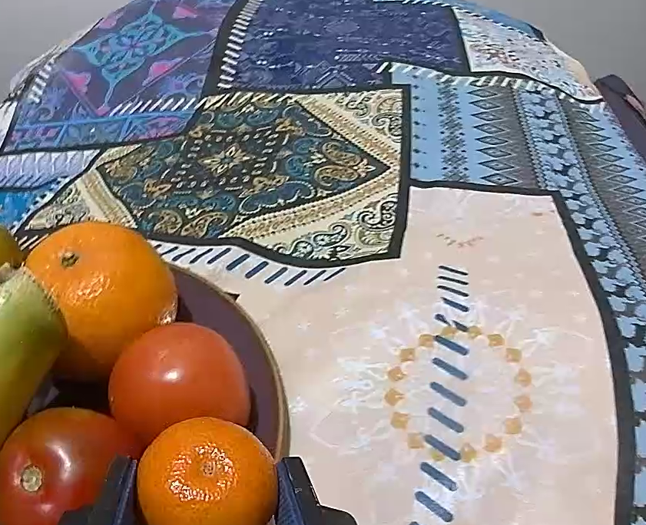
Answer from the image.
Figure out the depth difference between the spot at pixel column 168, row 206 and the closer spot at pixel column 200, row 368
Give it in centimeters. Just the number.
13.9
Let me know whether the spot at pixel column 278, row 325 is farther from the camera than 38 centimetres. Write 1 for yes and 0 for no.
0
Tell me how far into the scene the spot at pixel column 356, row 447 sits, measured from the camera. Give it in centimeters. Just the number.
15.5
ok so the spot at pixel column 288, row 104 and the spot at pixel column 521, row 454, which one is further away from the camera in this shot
spot at pixel column 288, row 104
